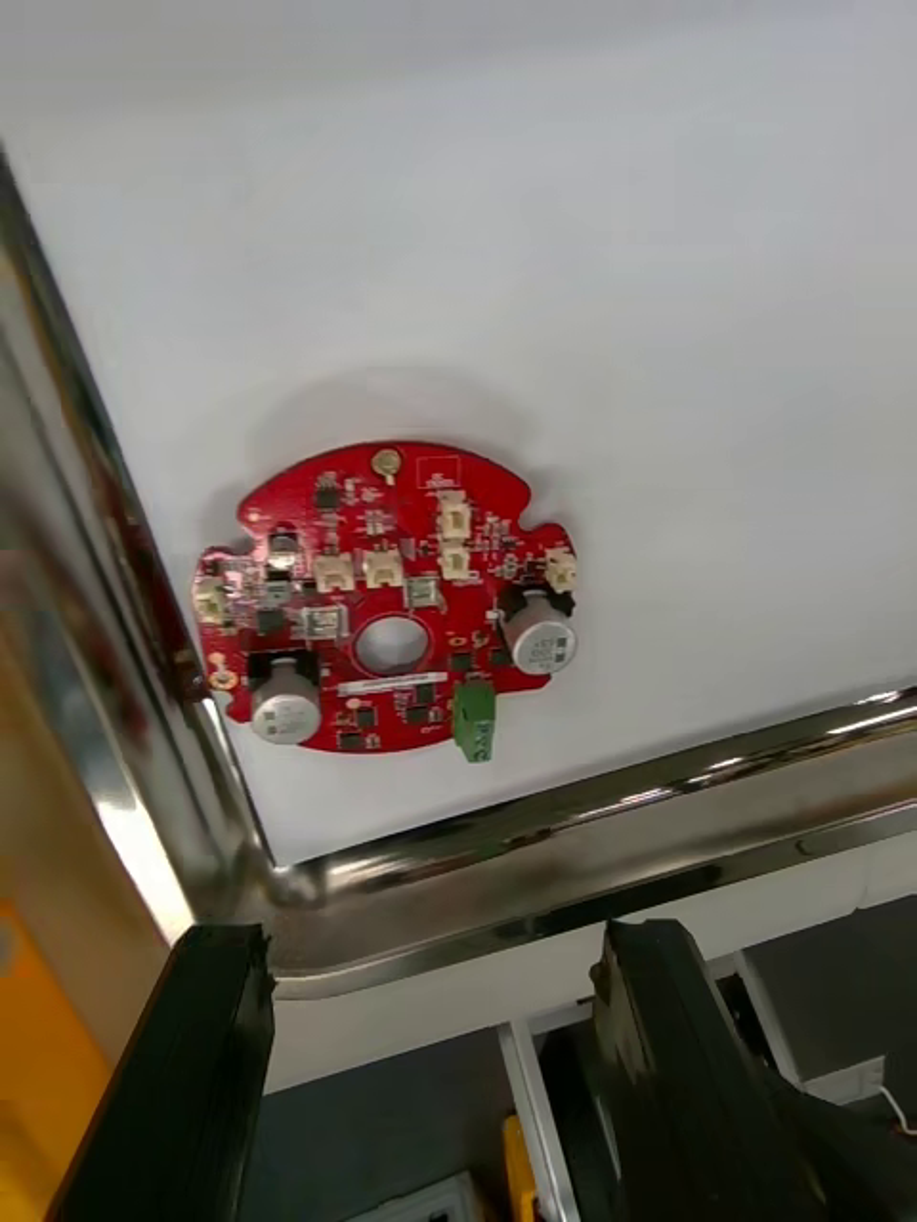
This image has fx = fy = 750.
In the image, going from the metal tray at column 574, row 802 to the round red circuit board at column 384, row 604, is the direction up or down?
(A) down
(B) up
B
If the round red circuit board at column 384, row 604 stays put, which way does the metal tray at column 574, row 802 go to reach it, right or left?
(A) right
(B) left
B
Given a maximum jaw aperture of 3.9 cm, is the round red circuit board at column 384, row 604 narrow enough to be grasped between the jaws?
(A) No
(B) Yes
A
